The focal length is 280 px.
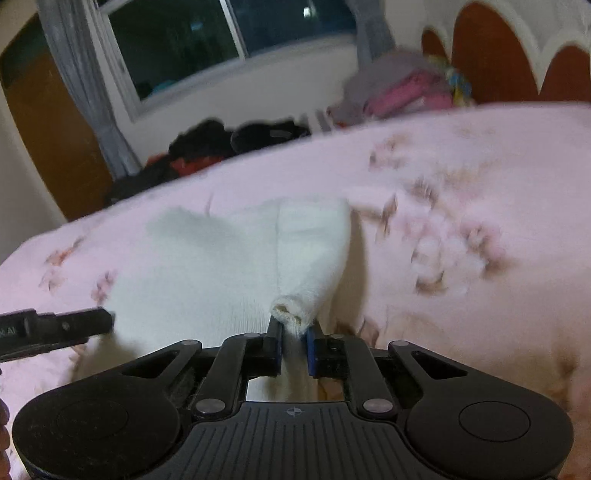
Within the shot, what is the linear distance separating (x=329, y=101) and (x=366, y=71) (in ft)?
1.362

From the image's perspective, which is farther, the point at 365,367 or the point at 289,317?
the point at 289,317

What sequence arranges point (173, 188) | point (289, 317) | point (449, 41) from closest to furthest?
point (289, 317) → point (173, 188) → point (449, 41)

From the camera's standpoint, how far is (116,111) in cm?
163.5

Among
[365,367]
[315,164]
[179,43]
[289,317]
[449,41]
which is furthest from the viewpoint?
[179,43]

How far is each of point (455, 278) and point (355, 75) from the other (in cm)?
159.8

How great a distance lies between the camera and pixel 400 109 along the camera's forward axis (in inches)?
42.16

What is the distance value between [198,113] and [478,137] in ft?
5.976

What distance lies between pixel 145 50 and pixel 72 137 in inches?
36.14

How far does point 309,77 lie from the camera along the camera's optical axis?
1.634m

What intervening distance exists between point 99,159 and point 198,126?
3.676ft

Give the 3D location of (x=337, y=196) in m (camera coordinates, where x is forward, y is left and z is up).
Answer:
(0.304, -0.045, 0.048)

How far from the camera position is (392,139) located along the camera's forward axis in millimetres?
376

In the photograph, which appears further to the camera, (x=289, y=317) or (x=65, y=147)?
(x=65, y=147)

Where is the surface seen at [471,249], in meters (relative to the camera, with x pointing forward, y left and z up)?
(0.197, -0.140, -0.006)

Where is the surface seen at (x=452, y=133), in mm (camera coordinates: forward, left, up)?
(357, -231, 161)

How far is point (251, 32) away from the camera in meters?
1.476

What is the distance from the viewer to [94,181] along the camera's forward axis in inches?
75.43

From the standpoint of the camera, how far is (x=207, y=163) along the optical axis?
115.9 centimetres

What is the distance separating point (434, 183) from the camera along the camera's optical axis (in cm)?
27.5

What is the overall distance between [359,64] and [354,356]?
1.921m

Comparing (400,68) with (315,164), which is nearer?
(315,164)

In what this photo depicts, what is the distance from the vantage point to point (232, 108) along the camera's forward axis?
1729 millimetres
